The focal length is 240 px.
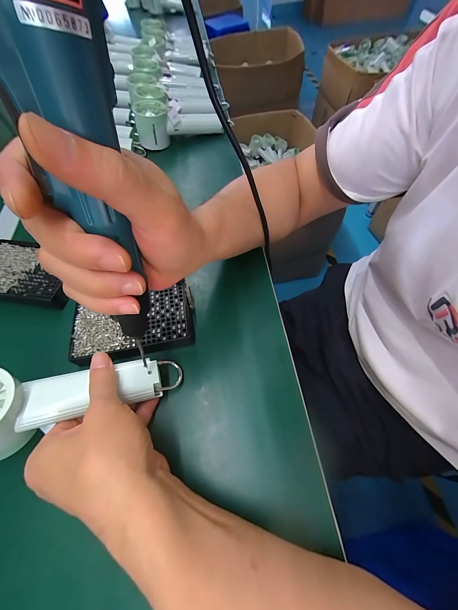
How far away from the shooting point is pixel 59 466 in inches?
6.14

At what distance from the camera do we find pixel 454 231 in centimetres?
20.6

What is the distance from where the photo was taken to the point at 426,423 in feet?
0.780

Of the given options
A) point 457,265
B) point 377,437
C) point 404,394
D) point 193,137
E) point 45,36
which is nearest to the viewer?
point 45,36

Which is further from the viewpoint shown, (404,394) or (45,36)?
(404,394)

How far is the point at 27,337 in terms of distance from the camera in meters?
0.320

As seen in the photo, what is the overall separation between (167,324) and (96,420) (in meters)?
0.133

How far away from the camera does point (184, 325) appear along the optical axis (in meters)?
0.282

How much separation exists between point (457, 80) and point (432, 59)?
3.0 centimetres

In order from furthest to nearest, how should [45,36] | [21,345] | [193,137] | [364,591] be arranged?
[193,137] > [21,345] > [364,591] > [45,36]

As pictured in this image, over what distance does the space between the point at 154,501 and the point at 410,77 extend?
37.0 centimetres

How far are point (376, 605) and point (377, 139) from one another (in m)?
0.361

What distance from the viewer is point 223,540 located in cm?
15.1

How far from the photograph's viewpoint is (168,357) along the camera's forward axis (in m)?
0.271

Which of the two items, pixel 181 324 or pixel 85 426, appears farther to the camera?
pixel 181 324

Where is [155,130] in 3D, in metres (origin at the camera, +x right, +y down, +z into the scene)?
(-0.142, -0.337, 0.463)

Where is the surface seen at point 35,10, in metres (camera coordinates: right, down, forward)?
(-0.065, -0.098, 0.080)

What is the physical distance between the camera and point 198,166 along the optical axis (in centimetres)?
46.0

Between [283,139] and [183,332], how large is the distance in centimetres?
136.7

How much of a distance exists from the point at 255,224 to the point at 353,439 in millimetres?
349

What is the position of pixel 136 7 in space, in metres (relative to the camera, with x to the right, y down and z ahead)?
(-0.428, -1.377, 1.110)

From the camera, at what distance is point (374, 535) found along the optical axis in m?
0.732

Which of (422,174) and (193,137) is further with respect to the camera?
(193,137)
